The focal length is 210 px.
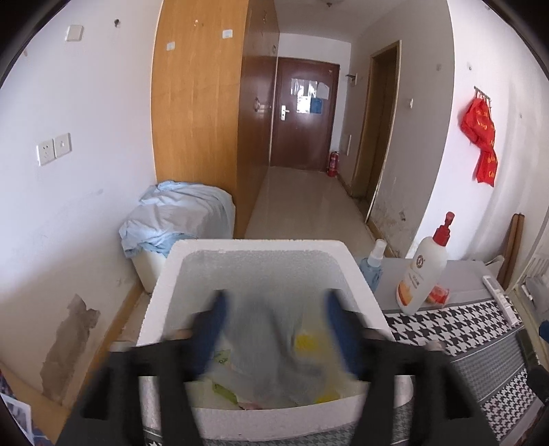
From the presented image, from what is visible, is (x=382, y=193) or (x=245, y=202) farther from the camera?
(x=382, y=193)

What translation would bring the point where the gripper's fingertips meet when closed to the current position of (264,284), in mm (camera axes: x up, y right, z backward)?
(-14, -12, -90)

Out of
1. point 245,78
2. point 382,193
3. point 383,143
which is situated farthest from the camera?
point 383,143

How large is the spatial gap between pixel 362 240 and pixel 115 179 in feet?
6.611

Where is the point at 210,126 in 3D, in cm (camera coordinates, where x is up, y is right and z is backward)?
(65.9, -38.5, -107.6)

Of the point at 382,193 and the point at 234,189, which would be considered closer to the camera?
the point at 234,189

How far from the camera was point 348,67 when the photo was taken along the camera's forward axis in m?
2.530

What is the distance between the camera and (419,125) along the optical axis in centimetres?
114.0

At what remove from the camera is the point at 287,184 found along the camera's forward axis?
2972 millimetres

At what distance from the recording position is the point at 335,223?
2141 millimetres

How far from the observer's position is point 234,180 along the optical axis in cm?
127.0

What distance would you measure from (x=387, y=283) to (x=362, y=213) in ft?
7.140

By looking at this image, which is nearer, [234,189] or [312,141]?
[234,189]

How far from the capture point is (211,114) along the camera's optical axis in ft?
3.383

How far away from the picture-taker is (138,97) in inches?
32.42

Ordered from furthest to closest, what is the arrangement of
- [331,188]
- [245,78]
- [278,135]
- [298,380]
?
1. [278,135]
2. [331,188]
3. [245,78]
4. [298,380]

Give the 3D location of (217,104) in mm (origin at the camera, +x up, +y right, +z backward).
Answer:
(766, -333, -1000)

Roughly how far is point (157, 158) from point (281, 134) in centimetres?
264.7

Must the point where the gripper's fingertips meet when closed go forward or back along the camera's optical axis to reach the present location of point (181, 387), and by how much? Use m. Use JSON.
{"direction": "back", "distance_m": 0.084}

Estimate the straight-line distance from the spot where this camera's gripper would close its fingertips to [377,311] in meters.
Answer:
0.084

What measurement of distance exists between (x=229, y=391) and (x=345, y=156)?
3.380 meters

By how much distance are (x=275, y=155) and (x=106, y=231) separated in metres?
3.190

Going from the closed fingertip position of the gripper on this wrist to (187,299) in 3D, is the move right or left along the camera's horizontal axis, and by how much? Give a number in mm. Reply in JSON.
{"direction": "left", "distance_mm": 79}

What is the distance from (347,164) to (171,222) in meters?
2.713

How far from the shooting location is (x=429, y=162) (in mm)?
1094

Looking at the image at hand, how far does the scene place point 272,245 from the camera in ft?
0.689

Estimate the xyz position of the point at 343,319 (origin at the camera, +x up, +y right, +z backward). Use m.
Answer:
(-0.036, 0.030, -0.085)
